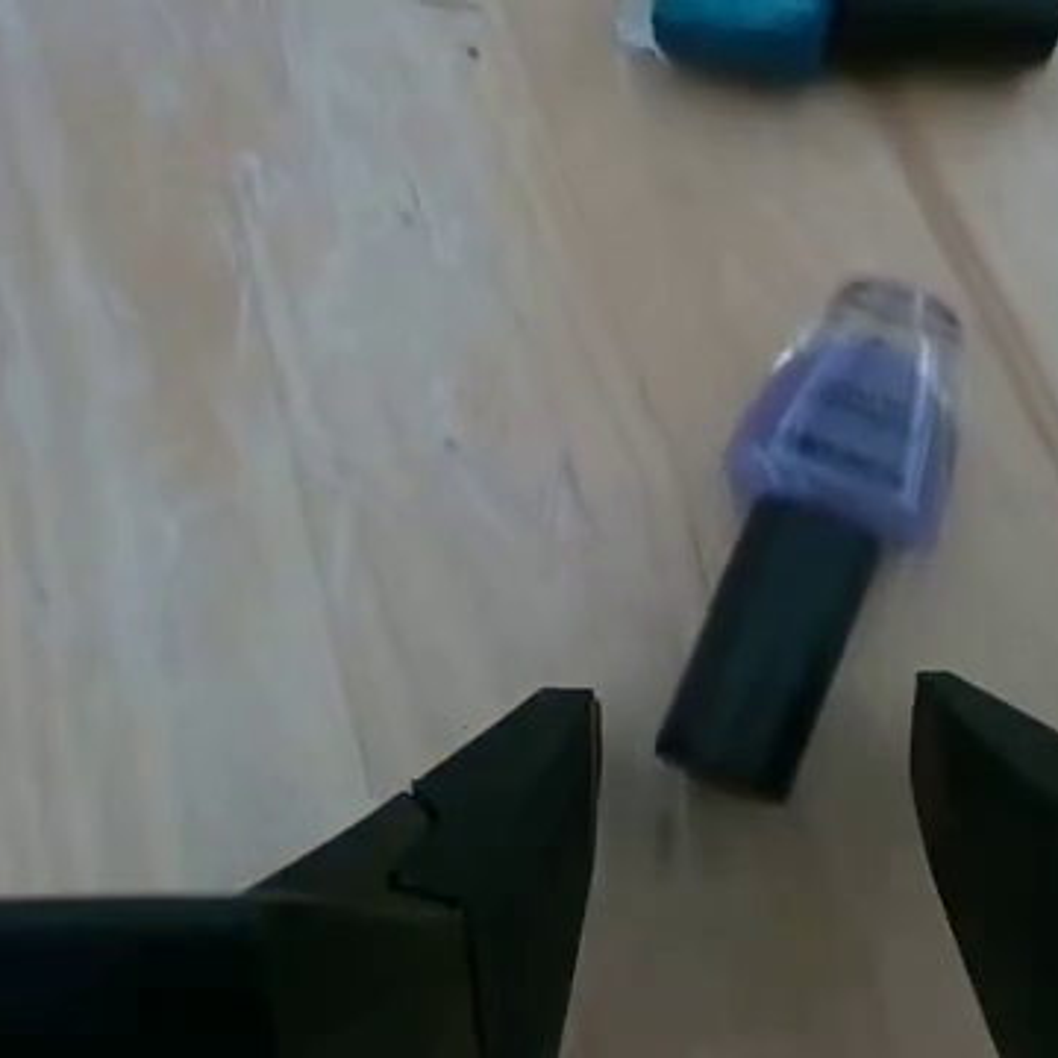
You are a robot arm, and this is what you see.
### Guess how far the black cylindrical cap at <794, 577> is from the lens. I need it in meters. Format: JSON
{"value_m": 0.107}

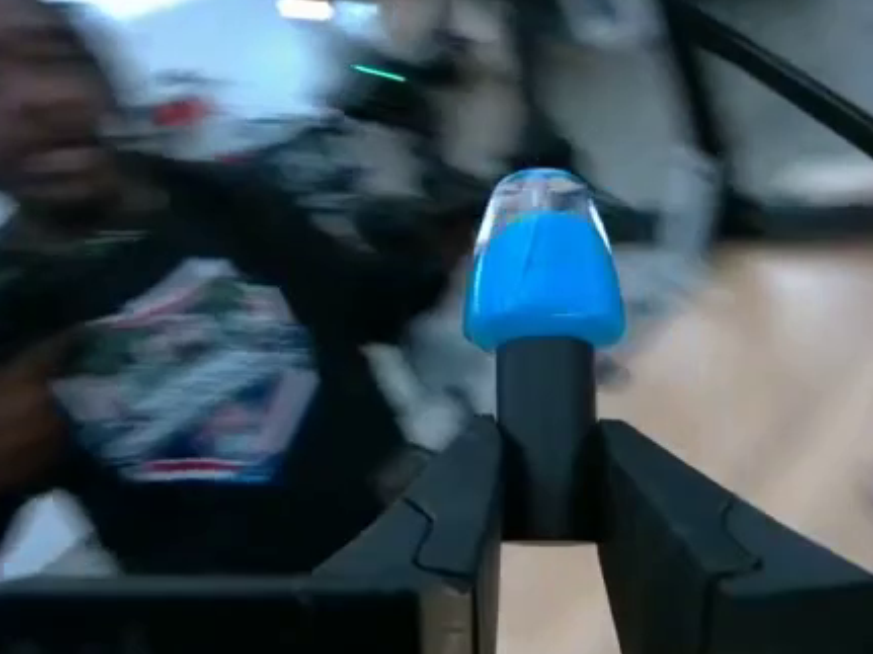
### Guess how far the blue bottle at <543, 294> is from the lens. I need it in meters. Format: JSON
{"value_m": 0.100}

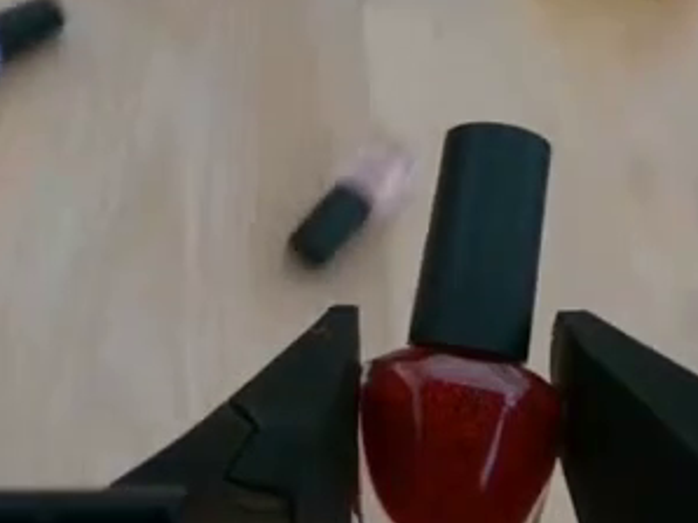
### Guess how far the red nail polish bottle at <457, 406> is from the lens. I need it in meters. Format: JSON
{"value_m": 0.088}

